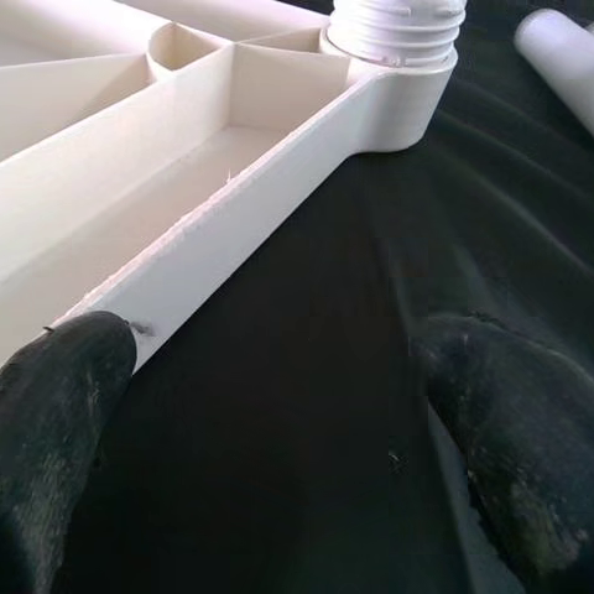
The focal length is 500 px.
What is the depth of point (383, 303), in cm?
15.9
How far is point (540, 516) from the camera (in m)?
0.062
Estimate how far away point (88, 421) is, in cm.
7.6
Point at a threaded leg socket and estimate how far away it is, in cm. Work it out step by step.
Location: (397, 51)
Opposite edges: (323, 34), (458, 34)
Size in the image = 458 - 323 = 135 px
Real size ≈ 5.3 cm
Distance from the camera = focal length * real size / size in the image = 500 * 5.3 / 135 = 19.6 cm
